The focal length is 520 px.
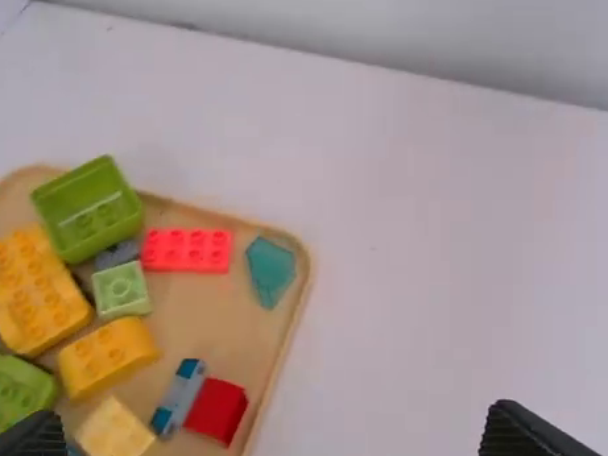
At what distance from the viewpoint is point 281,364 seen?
333mm

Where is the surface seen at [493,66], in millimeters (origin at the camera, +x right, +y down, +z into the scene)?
(166, -142, 468)

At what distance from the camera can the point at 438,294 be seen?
36.0cm

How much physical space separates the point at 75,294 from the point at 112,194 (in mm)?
82

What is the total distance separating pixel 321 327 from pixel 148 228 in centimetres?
15.3

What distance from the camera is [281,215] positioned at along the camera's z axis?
397mm

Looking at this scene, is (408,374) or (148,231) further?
(148,231)

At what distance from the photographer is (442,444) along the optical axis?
0.31 m

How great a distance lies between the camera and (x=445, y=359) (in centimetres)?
33.6

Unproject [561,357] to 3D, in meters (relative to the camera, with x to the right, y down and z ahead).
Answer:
(0.164, 0.083, 0.335)

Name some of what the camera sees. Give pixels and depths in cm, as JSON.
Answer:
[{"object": "green brick", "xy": [90, 208], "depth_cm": 37.7}, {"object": "large yellow-orange brick", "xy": [37, 294], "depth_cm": 33.6}, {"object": "dark red block", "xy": [216, 410], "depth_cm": 29.1}, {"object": "red brick", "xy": [187, 249], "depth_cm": 36.8}]

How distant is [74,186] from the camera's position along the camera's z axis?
14.49 inches

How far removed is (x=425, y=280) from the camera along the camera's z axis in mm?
366

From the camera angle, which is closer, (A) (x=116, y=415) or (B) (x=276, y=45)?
(A) (x=116, y=415)

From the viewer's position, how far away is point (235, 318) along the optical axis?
351 mm

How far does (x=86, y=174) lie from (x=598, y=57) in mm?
412

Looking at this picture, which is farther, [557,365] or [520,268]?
[520,268]

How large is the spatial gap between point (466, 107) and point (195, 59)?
25.3cm
